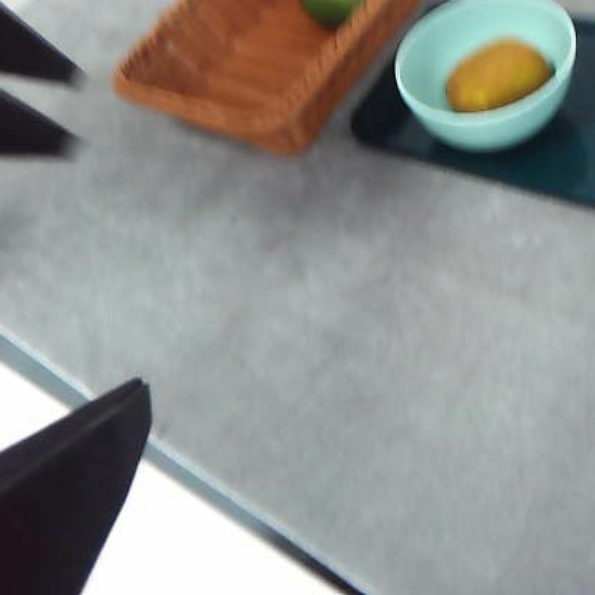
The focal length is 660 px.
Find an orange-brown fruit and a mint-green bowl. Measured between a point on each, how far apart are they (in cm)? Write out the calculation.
Orange-brown fruit: at (499, 77), depth ≈ 44.6 cm
Mint-green bowl: at (479, 124), depth ≈ 41.8 cm
Difference in the image plane ≈ 4.0 cm
Depth difference = 44.6 − 41.8 = 2.8 cm
Distance = √(difference in the image plane² + depth difference²) = √(4.0² + 2.8²) = 4.9 cm
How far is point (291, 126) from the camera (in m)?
0.483
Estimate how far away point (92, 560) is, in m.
0.105
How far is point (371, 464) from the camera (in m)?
0.364
